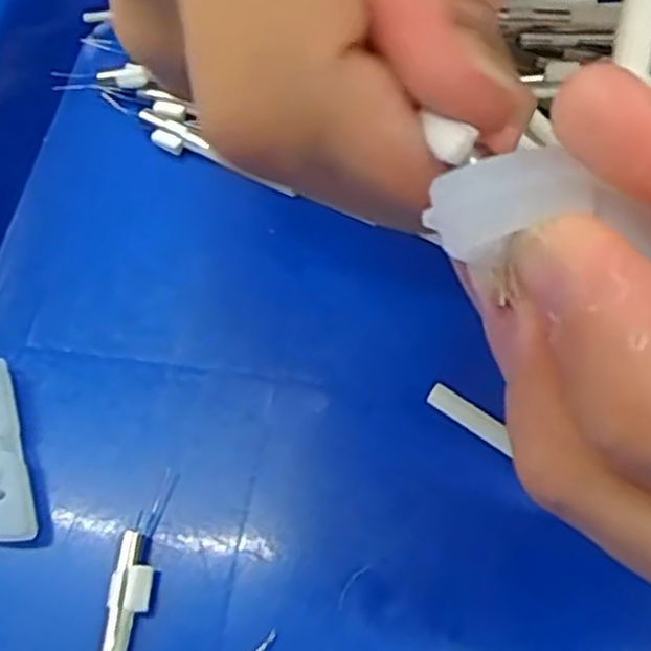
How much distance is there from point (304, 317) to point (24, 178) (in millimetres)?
85

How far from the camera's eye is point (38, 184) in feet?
0.685

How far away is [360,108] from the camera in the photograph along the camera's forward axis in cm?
8.9

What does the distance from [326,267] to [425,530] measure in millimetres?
64

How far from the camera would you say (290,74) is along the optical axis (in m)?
0.088

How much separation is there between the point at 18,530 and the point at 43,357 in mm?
40

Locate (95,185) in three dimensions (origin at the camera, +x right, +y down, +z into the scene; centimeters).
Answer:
(-6.0, -3.7, 21.0)

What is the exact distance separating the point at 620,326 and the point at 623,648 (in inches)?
4.19

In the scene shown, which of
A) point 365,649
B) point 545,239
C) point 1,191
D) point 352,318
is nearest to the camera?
point 545,239

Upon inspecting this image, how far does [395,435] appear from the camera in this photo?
0.176 meters

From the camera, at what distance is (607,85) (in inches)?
3.00

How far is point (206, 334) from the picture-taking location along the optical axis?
7.50 inches

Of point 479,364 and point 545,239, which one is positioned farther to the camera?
point 479,364

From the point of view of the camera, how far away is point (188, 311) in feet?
0.636

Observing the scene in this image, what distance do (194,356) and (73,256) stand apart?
4.3 centimetres

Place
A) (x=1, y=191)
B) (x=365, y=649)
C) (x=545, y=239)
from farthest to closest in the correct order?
1. (x=1, y=191)
2. (x=365, y=649)
3. (x=545, y=239)

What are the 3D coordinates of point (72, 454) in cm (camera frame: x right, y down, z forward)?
(-5.5, 2.8, 18.2)

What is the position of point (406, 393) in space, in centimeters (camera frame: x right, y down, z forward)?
(1.8, 1.5, 17.8)

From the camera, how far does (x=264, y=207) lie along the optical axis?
0.201 meters

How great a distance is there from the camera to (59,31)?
220mm

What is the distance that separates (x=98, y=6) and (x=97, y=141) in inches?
1.79

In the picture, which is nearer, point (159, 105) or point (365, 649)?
point (365, 649)

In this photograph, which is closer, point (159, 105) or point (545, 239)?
point (545, 239)
